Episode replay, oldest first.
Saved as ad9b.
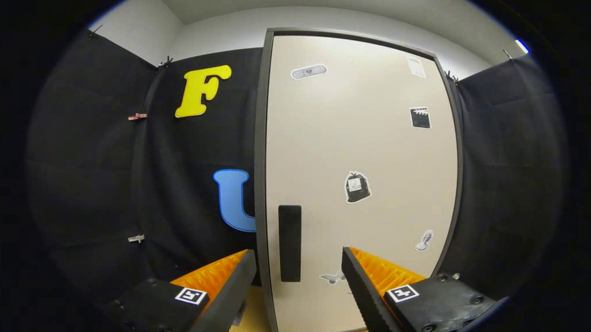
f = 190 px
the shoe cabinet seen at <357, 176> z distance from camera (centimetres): 25.8
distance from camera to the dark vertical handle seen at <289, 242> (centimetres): 25.5
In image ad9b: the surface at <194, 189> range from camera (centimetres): 74.3
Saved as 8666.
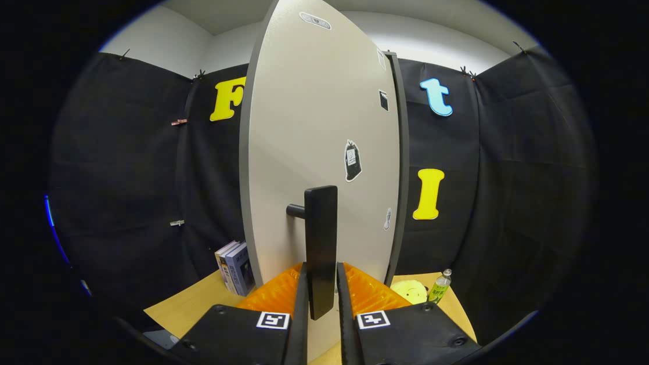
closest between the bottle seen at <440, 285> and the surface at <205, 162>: bottle seen at <440, 285>
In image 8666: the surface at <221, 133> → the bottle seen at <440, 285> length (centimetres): 132.2
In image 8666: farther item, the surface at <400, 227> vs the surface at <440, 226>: surface at <440, 226>
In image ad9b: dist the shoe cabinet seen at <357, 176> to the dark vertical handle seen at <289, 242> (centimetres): 15.0
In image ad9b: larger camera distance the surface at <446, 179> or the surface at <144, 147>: surface at <144, 147>
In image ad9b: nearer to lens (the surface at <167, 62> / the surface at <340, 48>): surface at <340, 48>
